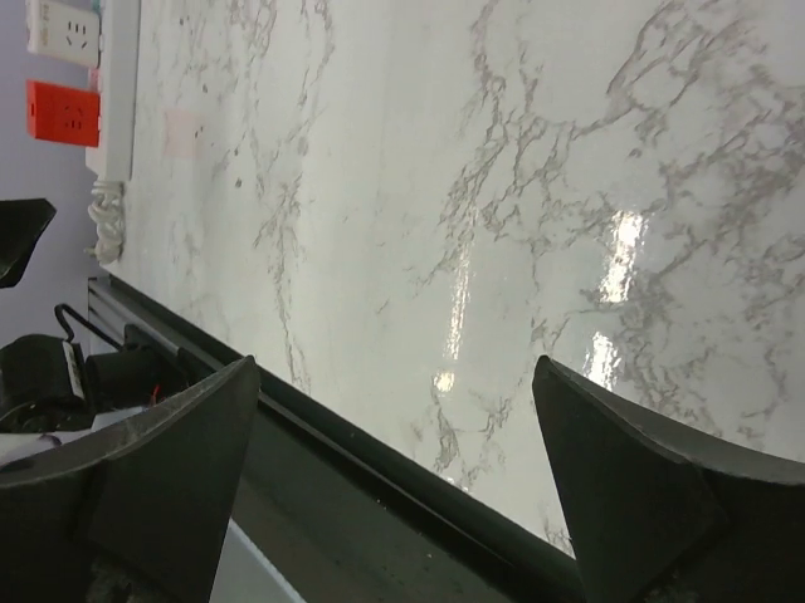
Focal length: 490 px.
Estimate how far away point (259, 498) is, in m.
0.394
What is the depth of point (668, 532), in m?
0.076
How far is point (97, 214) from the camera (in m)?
0.605
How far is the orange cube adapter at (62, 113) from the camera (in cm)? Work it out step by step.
Actual size ~ 5.8 cm
Endpoints: (58, 141), (66, 87)
Size in the image = sqrt((66 - 58)**2 + (141 - 87)**2) = 55 px
Depth = focal length * actual size / size in the image = 490 * 5.8 / 55 = 51.7 cm
